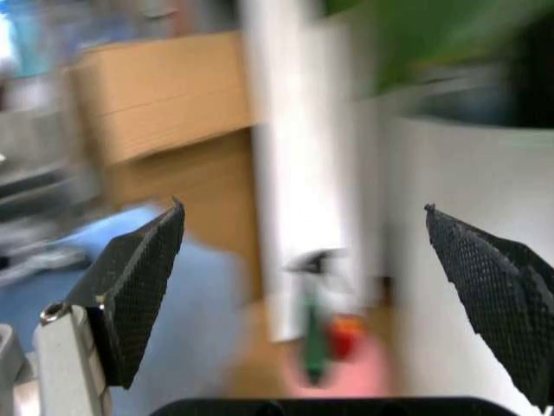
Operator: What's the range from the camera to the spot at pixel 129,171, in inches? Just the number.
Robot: 24.0
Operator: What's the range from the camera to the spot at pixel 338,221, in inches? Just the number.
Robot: 26.5
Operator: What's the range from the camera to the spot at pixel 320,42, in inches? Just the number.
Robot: 21.0
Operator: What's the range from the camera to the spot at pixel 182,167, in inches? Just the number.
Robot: 26.7
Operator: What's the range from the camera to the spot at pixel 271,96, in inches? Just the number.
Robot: 22.8
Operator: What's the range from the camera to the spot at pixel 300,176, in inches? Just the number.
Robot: 23.9
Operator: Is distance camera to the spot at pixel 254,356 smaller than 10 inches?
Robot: No
